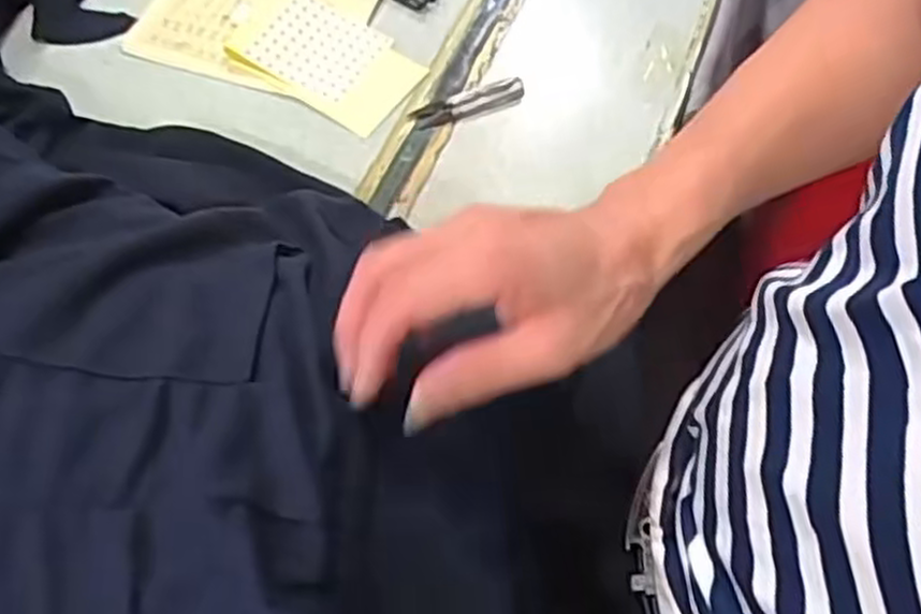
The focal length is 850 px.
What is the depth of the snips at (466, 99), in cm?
70.3
